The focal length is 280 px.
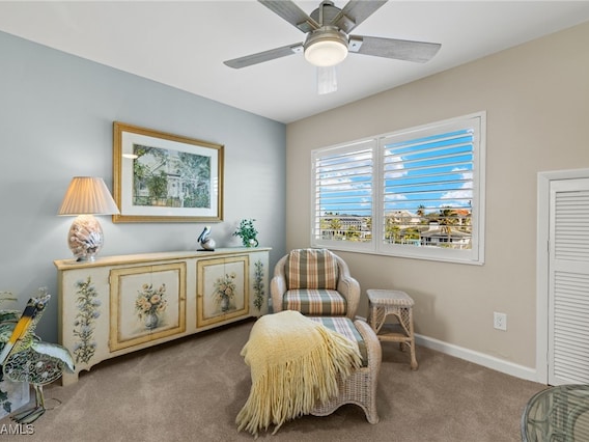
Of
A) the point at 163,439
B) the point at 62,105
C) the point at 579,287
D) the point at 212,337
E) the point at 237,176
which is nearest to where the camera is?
the point at 163,439

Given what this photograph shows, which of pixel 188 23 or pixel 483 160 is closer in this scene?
pixel 188 23

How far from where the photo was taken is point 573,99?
2.01 metres

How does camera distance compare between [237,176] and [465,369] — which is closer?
[465,369]

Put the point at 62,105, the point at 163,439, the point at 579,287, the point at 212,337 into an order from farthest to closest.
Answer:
1. the point at 212,337
2. the point at 62,105
3. the point at 579,287
4. the point at 163,439

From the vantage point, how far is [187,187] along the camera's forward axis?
311 cm

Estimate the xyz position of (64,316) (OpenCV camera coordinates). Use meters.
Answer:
(-1.64, 0.69, 2.03)

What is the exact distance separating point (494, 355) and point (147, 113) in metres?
3.82

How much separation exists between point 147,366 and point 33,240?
135cm

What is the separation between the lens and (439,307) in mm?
2654

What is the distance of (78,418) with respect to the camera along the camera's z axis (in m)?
1.71

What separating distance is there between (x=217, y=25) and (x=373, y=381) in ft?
8.37

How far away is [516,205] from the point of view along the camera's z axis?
7.37 feet

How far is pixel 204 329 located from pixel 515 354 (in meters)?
2.70

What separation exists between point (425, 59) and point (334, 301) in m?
1.91

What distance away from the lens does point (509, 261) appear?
7.46 ft

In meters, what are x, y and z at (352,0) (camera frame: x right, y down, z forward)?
(0.26, -0.99, 1.28)

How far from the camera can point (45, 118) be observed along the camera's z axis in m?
2.27

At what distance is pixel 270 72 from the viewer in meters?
2.62

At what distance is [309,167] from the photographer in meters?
3.85

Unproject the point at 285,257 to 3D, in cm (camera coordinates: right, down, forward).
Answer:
(-9, 39, 301)

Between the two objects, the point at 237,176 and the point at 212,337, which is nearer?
the point at 212,337

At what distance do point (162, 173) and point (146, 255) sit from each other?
2.83 feet
